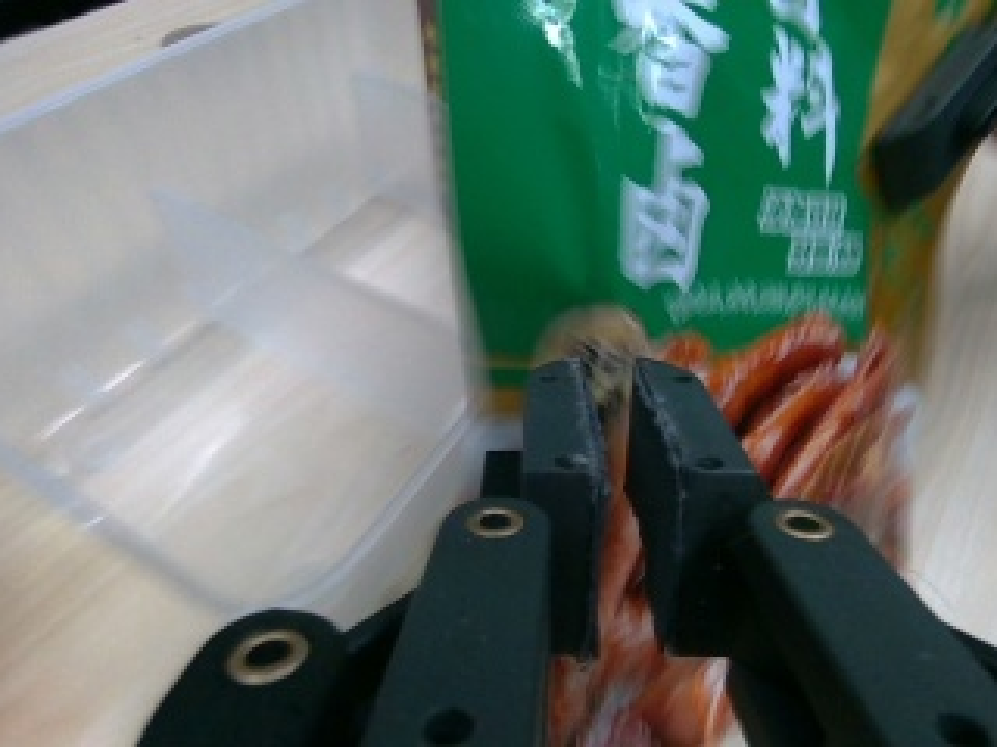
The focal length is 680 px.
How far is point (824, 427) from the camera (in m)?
0.151
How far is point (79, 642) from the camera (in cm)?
18.4
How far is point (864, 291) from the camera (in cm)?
15.9
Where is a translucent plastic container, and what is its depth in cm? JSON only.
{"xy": [176, 331], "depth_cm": 25.3}
